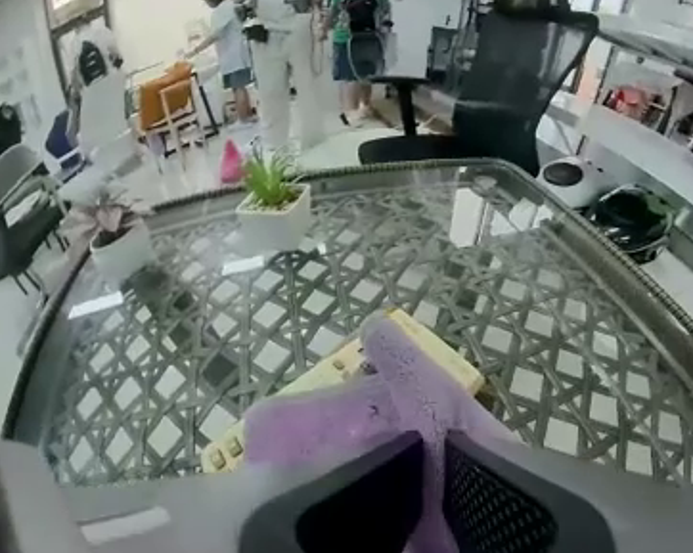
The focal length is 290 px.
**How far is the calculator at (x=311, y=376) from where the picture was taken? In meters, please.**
approximately 0.166 m

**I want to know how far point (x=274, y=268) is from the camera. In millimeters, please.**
approximately 287 mm

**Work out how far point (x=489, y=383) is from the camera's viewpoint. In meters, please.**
approximately 0.170 m

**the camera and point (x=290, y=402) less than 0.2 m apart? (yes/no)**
yes

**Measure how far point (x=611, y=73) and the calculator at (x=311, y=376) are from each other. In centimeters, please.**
approximately 194.2 cm

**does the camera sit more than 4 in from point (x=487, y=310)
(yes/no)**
yes

